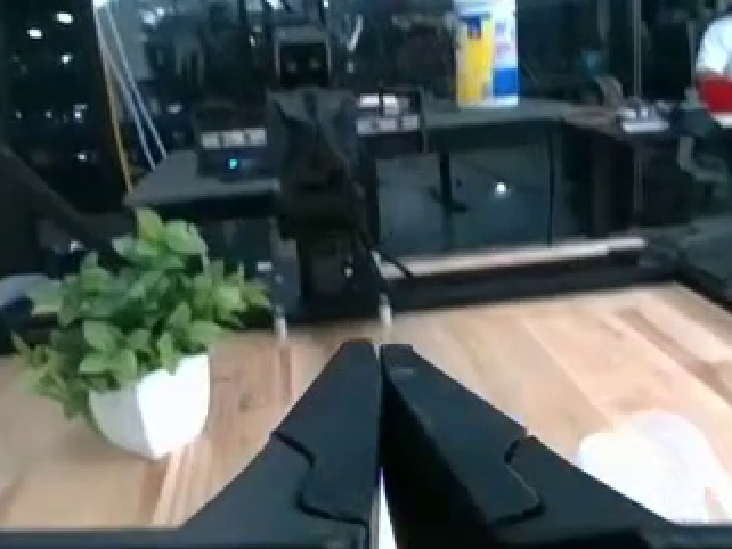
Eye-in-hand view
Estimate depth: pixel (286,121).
Estimated at 553 mm.

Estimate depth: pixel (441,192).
Estimated at 3290 mm.

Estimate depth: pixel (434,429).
Estimated at 77 mm.

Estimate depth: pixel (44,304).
Estimated at 468 mm.

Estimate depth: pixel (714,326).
Estimated at 684 mm.

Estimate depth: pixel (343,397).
Estimated at 85 mm.

